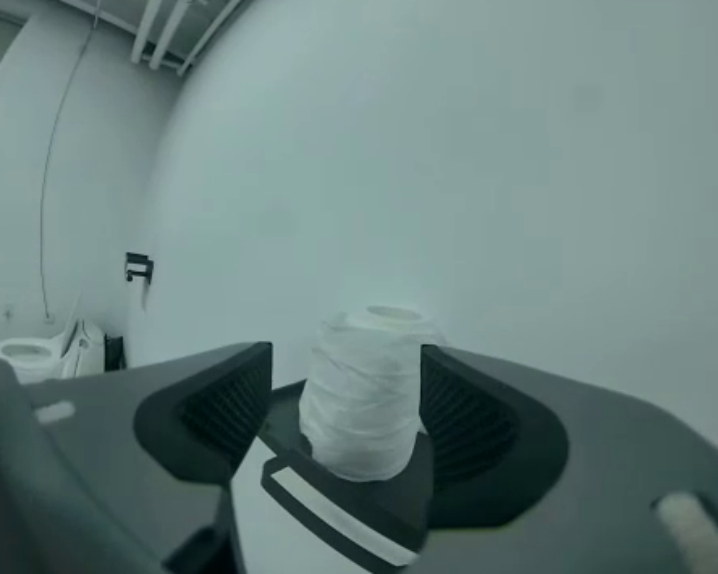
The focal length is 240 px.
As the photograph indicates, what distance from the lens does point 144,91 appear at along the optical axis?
113.6cm

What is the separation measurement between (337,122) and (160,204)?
3.510 feet

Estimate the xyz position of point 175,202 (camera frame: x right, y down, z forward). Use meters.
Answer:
(-0.657, -0.273, 0.701)

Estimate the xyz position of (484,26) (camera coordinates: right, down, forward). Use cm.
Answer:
(14.8, -27.4, 15.8)

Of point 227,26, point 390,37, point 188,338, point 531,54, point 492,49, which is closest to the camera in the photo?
point 531,54

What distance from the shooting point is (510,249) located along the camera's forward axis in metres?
0.169

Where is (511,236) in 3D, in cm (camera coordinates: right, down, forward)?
(11.7, -3.4, 16.8)

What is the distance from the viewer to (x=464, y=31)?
17.1cm

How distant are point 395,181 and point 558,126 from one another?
15.5 centimetres

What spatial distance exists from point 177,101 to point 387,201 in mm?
2246

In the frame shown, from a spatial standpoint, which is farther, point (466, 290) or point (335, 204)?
point (335, 204)

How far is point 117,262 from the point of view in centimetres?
135.9

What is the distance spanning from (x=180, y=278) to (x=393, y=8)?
2.532ft

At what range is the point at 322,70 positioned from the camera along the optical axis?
30.0 cm

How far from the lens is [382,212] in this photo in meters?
0.234

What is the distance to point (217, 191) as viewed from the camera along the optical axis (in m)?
0.473

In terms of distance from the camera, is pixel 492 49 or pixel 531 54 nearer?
pixel 531 54

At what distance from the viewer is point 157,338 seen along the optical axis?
27.85 inches

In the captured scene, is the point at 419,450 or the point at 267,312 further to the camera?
the point at 267,312

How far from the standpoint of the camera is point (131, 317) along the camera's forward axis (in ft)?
3.766

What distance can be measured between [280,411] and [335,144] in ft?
0.973

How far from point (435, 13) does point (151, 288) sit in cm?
119.5

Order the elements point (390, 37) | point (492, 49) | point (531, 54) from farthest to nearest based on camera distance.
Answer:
point (390, 37)
point (492, 49)
point (531, 54)
